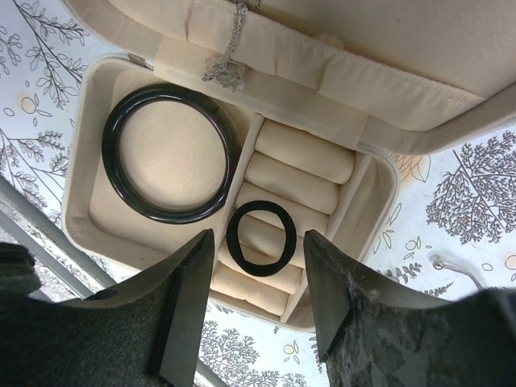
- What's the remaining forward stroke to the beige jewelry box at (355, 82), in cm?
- 2.5 cm
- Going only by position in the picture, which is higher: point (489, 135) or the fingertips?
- point (489, 135)
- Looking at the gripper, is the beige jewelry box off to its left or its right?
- right
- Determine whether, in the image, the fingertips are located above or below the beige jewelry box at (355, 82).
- below
